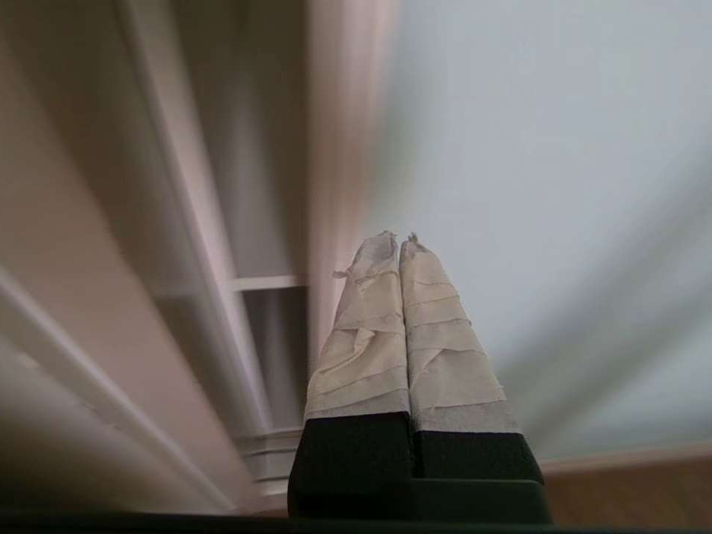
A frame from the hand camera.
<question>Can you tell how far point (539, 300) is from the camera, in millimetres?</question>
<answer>Around 341 mm.</answer>
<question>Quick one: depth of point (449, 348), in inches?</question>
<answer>Looks like 3.7 in.</answer>
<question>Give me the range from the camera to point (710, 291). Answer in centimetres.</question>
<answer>It's roughly 36.5 cm from the lens.</answer>
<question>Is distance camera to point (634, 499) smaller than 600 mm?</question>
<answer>nope</answer>
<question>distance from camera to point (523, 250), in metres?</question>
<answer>Depth: 0.293 m.</answer>
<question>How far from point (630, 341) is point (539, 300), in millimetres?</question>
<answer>Just about 136 mm.</answer>
